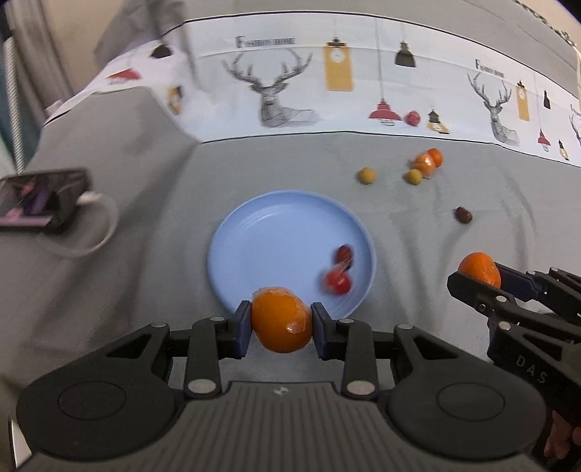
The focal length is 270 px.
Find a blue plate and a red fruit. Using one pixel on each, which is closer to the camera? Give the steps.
Blue plate: at (283, 238), depth ≈ 35.5 cm
Red fruit: at (337, 282), depth ≈ 29.9 cm
Compare the depths: 29.9 < 35.5
Closer to the camera: red fruit
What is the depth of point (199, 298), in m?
0.301
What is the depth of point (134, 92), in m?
0.334
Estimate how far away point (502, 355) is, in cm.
9.2
